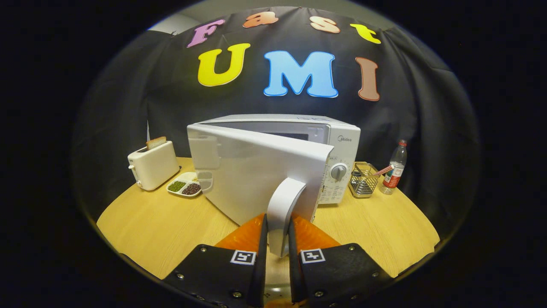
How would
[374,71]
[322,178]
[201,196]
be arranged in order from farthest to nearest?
[374,71], [201,196], [322,178]

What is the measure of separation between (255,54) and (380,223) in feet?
3.05

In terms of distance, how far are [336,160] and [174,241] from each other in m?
0.44

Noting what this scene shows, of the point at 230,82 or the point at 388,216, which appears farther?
the point at 230,82

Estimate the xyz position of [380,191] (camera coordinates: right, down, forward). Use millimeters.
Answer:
(365, 132, 386)

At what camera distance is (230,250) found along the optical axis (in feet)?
0.22

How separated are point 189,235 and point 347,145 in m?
0.43

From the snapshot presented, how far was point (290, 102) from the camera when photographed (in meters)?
0.61

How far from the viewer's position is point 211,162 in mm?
228

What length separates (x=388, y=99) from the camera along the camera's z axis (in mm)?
503

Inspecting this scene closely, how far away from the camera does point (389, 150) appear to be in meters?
0.60

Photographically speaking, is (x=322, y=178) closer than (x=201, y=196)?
Yes

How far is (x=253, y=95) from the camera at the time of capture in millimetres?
609

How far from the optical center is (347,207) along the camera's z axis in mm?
341

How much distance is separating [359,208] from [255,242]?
0.36 metres

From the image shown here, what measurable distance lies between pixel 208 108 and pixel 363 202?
32.42 inches

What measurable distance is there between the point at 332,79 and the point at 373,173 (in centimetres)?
51.6

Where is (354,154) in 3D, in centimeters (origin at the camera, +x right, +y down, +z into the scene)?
(17.1, -1.3, 27.8)

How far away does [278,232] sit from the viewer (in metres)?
0.12

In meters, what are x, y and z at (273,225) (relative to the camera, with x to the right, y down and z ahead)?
(-0.004, 0.075, 0.125)

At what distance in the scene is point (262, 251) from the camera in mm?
76

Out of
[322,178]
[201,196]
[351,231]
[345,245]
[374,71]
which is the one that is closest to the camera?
[345,245]
